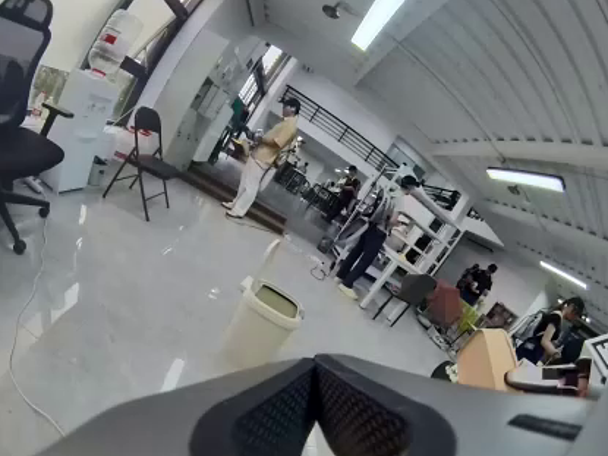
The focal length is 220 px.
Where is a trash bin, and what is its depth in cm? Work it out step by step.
Location: (265, 318)
Endpoints: (242, 295), (297, 325)
Apparent span = √((297 − 242)² + (325 − 295)²) = 63 px
True span ≈ 25.8 cm
Distance from the camera = focal length × true span ÷ apparent span = 220 × 25.8 ÷ 63 = 90.1 cm
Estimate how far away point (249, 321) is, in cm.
88.0
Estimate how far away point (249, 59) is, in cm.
327.5
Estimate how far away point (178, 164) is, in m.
2.614
